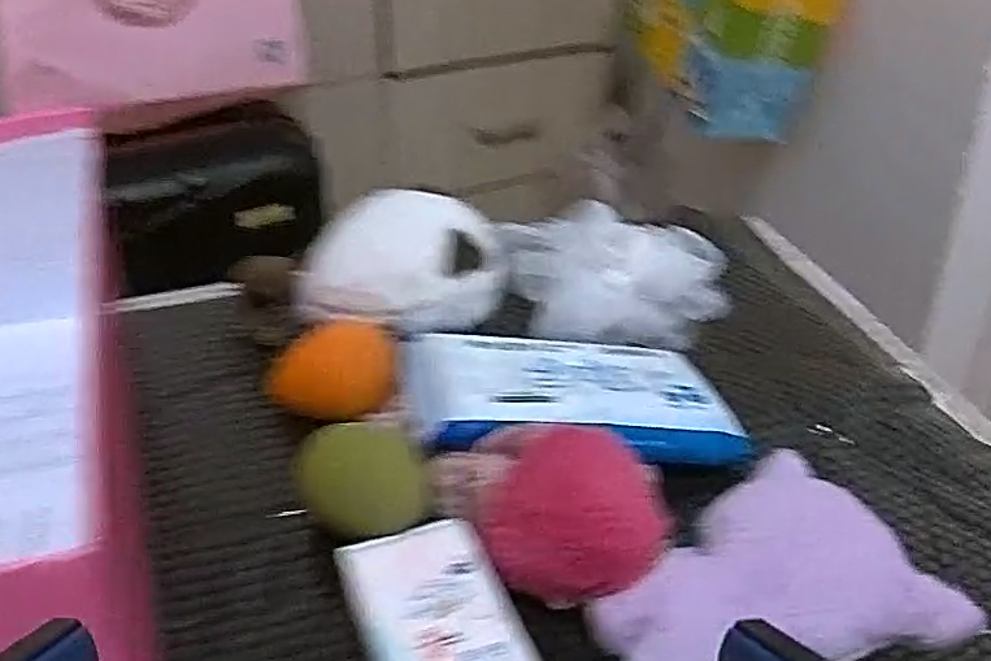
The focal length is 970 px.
**Question:** Which arrow key, right or left, moves a cursor on this image from the orange ball at 331,368 toward the pink pompom?
1: right
2: left
**Answer:** 1

**Question:** Which side of the green ball at 359,479 is the inner side, facing the purple plush at 776,575, in the image, left or right?
1: right
2: left
**Answer:** 1

**Question:** After exchanging the two side halves of this picture, would the left half contain the part of the black case at 220,196?
1: yes
2: no
**Answer:** 2

**Question:** In Hebrew reading order, which of the green ball at 359,479 or the pink pompom would be read last?
1: the pink pompom
2: the green ball
**Answer:** 2

